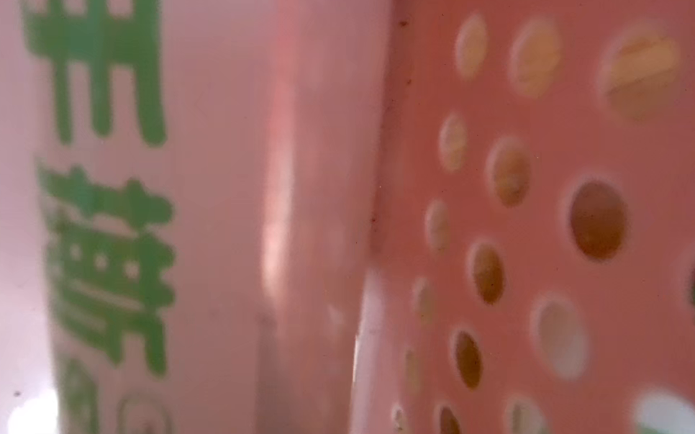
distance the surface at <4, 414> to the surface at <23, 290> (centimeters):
3.8
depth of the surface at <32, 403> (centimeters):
11.3
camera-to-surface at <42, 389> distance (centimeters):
11.3
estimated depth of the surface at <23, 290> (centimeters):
10.2
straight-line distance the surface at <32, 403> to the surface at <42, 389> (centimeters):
0.6
